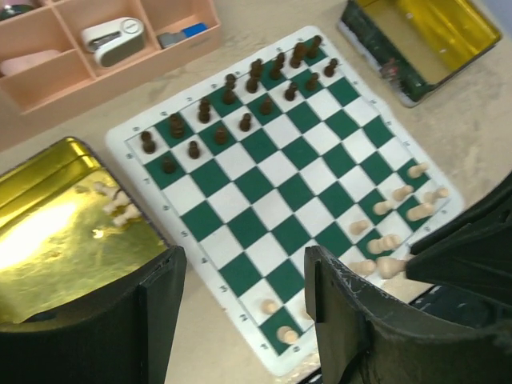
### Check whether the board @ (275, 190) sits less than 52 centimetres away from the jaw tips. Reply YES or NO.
YES.

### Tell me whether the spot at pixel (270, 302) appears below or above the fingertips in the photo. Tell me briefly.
In the photo, the spot at pixel (270, 302) is below the fingertips.

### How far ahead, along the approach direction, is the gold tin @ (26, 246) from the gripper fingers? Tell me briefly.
Estimated 11.4 centimetres.

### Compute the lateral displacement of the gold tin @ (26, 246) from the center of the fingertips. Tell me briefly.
Estimate: 23.7 centimetres left.

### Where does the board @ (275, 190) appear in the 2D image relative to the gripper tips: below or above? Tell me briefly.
In the 2D image, the board @ (275, 190) is above the gripper tips.

